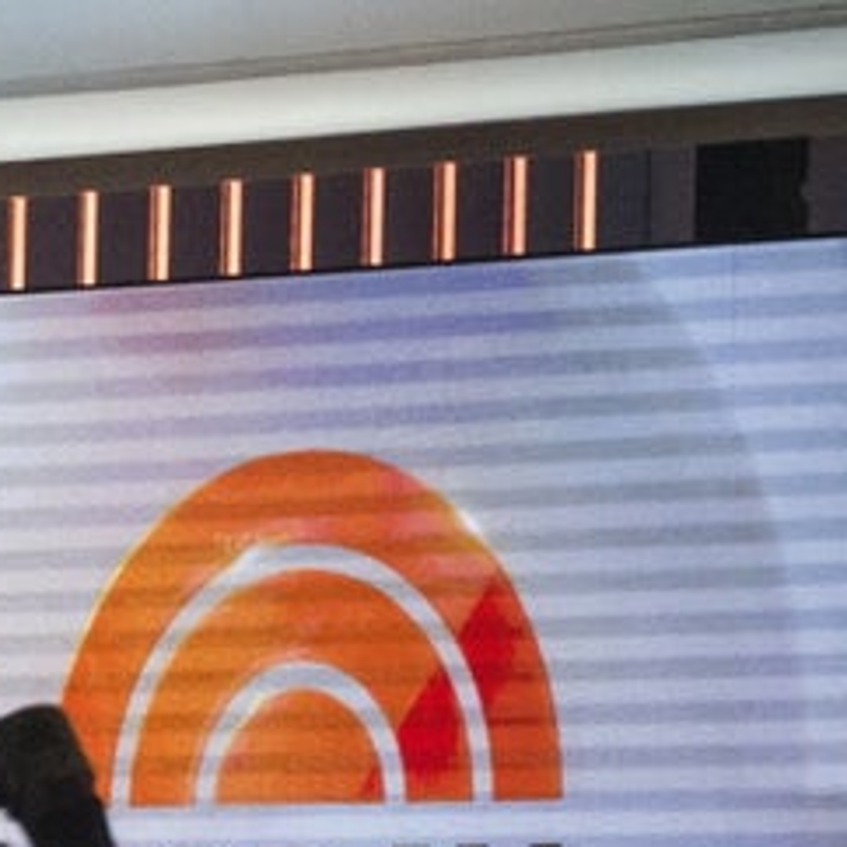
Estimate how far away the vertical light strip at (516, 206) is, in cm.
1042.2
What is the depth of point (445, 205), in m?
10.53
